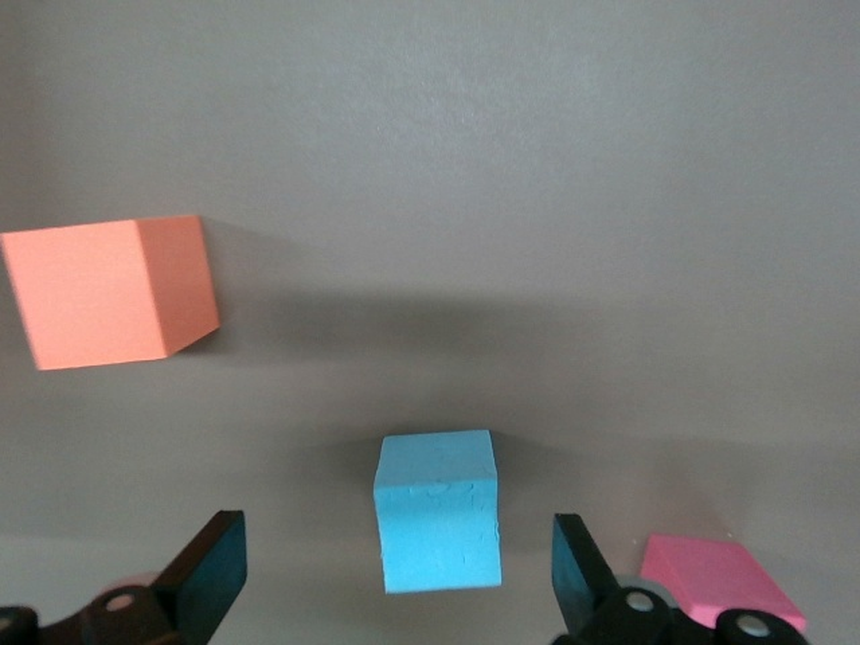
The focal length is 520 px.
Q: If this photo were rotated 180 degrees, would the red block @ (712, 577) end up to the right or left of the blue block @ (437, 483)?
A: Left.
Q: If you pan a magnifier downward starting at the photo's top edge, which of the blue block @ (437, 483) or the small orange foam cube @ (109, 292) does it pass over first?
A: The small orange foam cube.
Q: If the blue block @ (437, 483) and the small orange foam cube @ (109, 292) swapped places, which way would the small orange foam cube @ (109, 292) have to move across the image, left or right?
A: Right.
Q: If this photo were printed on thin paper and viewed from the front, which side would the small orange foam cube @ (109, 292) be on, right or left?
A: Left.
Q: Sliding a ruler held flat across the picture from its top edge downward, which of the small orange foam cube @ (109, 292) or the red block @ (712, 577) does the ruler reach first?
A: The small orange foam cube.
